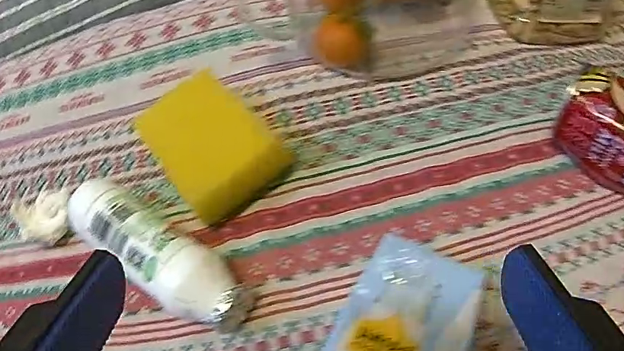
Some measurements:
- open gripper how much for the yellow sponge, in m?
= 0.059
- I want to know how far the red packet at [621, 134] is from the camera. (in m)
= 0.212
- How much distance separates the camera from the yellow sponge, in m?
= 0.247
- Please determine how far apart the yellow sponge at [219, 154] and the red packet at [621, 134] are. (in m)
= 0.217
